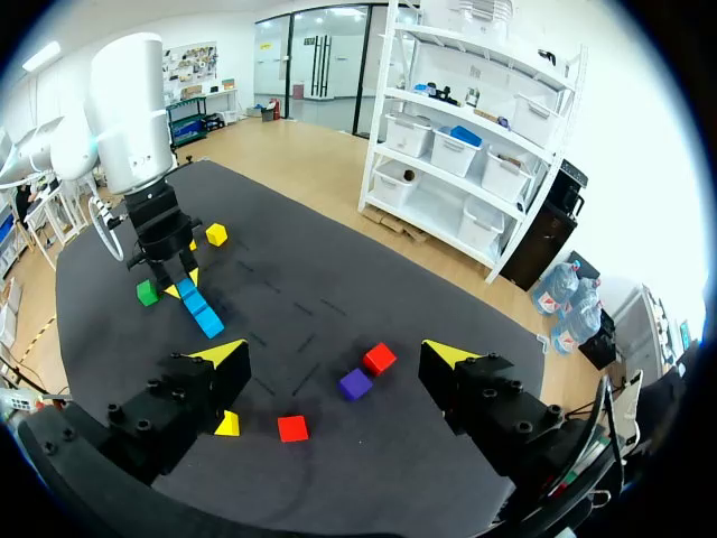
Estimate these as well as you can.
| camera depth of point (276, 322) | 0.3m |
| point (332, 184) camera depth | 2.0m |
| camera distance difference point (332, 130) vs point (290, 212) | 2.6m |
